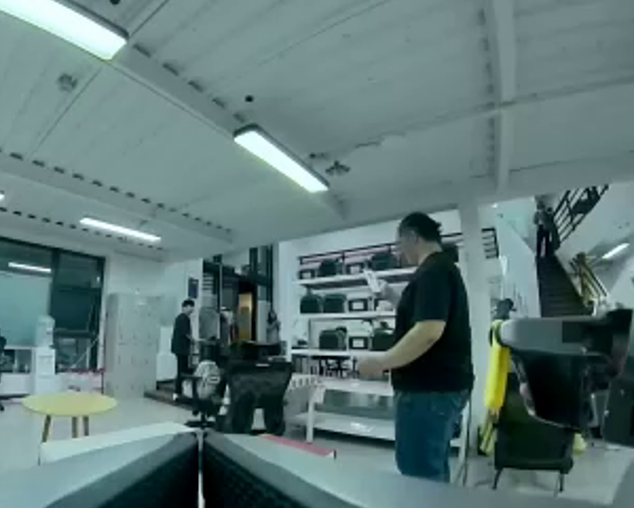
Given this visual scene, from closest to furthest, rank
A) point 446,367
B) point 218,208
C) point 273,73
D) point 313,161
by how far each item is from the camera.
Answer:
point 446,367 < point 273,73 < point 313,161 < point 218,208

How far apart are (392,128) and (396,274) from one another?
1.55 m

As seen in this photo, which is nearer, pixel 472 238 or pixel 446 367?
pixel 446 367

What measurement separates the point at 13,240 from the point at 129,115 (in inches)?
141.19

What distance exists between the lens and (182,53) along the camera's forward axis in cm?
175.8

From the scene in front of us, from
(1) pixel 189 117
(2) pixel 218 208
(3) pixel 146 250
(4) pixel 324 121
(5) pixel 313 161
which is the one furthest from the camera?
(3) pixel 146 250

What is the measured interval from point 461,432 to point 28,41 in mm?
4770

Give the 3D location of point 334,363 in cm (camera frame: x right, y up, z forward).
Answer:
(27.1, -137.1, 407.8)

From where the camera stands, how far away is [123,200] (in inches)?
135.15

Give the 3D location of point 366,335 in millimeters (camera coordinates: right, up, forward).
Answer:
(590, -918, 3757)

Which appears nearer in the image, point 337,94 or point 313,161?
point 337,94

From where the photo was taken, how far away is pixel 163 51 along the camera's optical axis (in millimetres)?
1697

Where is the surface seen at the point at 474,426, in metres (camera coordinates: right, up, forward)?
(1.758, -1.725, 3.207)

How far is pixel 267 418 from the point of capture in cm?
231.0

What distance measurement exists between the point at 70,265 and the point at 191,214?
96.43 inches

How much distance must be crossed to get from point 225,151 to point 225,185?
73.7 cm

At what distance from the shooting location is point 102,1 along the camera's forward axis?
1.22 metres

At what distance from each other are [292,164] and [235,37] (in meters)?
1.09

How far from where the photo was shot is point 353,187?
3.98 m

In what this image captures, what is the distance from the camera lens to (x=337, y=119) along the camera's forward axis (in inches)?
105.61

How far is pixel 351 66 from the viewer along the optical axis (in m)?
2.13

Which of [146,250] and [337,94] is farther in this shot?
[146,250]

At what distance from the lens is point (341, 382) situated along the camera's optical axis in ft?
12.14
